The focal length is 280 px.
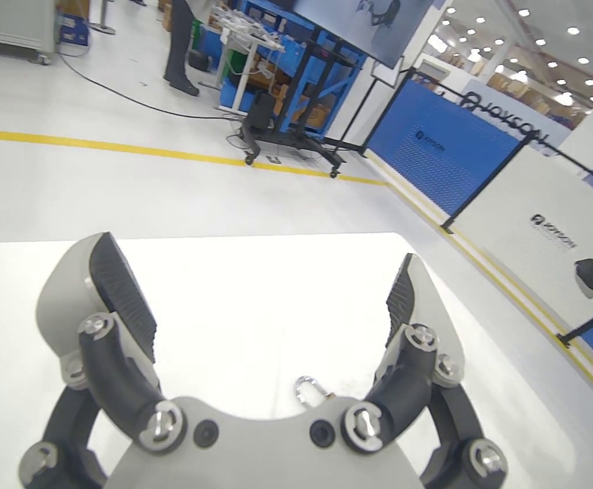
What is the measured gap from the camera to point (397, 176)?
346.1 centimetres

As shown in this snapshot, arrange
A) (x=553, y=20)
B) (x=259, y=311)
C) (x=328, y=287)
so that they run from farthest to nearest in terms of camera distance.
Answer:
(x=553, y=20)
(x=328, y=287)
(x=259, y=311)

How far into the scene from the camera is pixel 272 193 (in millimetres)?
2025

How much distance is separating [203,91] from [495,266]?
358.0 cm

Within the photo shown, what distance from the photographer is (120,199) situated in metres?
1.321

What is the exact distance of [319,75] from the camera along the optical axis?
2637 millimetres

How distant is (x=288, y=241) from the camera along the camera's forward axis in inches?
21.13

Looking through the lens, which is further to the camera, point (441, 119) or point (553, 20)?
point (553, 20)

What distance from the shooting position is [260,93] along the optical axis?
2127 millimetres

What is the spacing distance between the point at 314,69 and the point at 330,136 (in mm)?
852

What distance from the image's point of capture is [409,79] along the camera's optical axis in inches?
124.21

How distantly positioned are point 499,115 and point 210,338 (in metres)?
3.413

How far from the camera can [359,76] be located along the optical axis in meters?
2.912

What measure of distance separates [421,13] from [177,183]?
2292mm

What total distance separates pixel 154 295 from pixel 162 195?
1.328 metres

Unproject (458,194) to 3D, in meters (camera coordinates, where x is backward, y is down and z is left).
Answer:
(-2.956, -0.515, -1.677)

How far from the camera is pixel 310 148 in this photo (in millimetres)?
2653

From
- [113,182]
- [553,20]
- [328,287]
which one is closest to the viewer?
[328,287]

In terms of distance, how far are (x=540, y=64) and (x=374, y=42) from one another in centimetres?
517.4

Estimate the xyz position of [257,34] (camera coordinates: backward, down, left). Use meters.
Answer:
(-2.512, -1.986, 0.359)

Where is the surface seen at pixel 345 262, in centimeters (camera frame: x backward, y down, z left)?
(-57.0, 3.7, -10.0)

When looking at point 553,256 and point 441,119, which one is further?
point 441,119

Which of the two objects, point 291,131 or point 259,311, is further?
point 291,131
